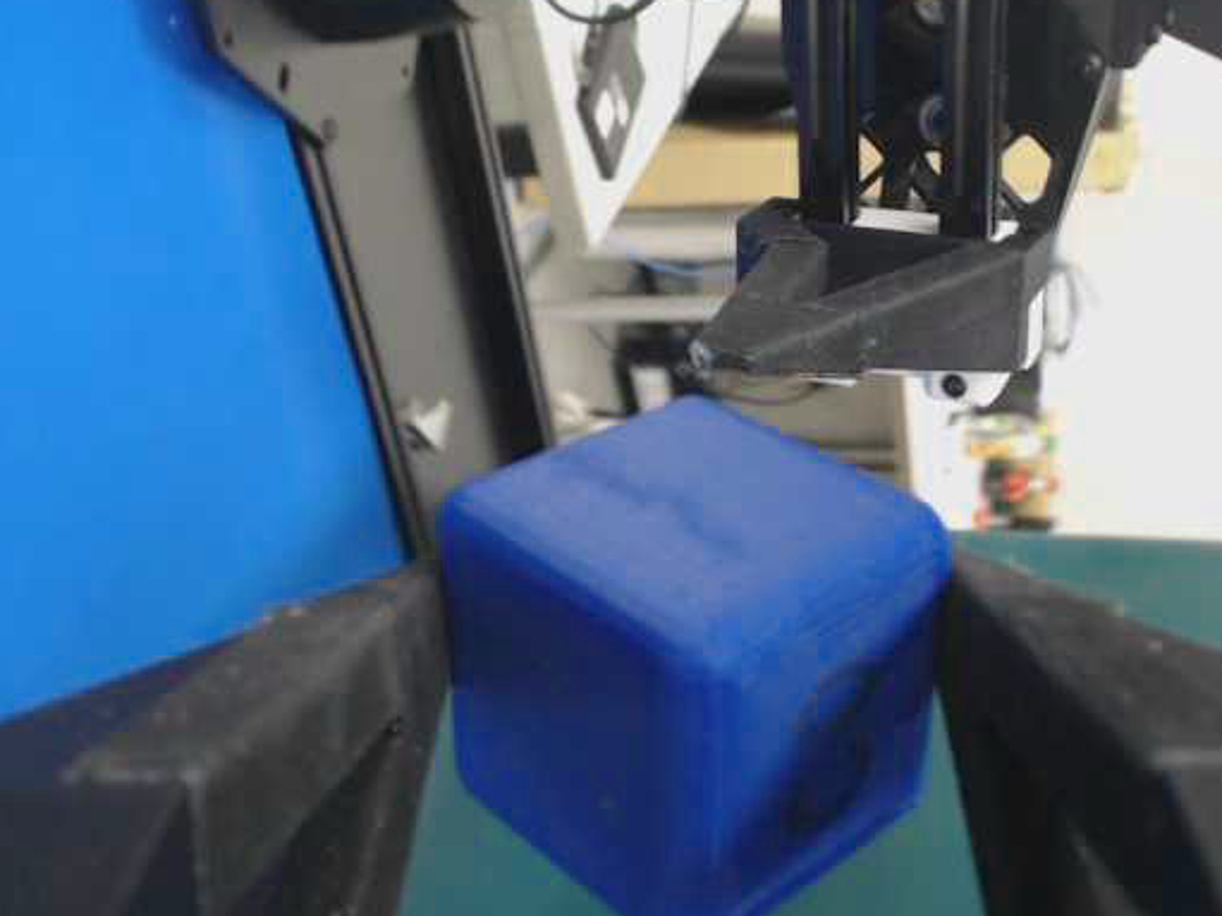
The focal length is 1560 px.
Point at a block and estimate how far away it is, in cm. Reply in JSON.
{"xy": [692, 673], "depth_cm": 13.0}
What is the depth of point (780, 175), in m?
2.12
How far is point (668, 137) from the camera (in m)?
2.12
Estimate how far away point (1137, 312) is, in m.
2.58
